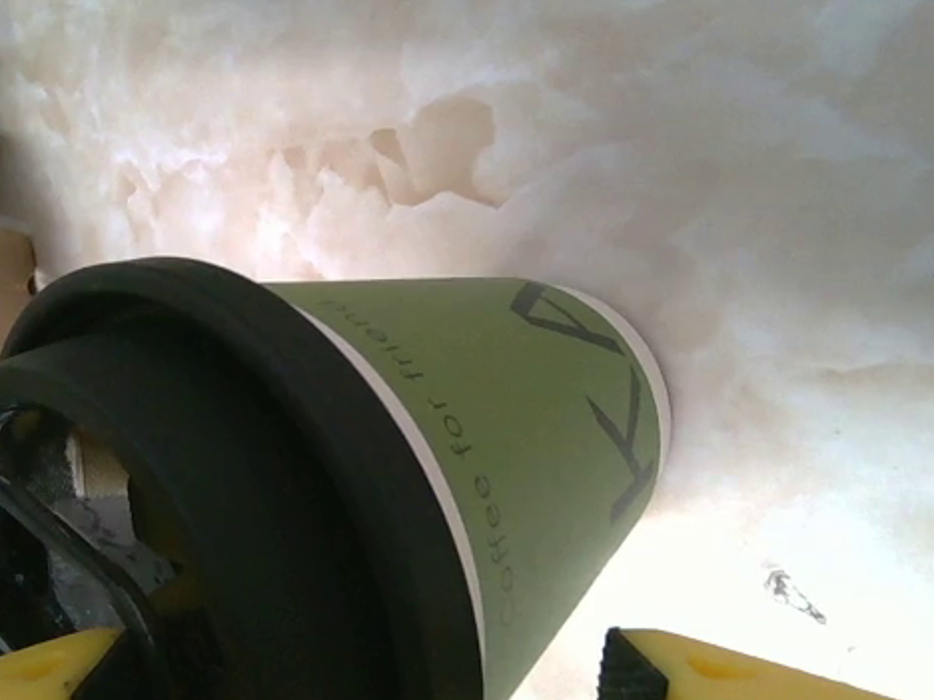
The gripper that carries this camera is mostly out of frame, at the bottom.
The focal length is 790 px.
how far sideways is the coffee cup seen at <531, 463> from the tool tip
I need it in meters. 0.021 meters to the right
In the wrist image, what vertical offset does the coffee cup seen at <531, 463> have from the end effector's pointing axis? I need it in meters. 0.016 meters up
I need to center on the black lid seen at <232, 545>. Shift left or right? Left
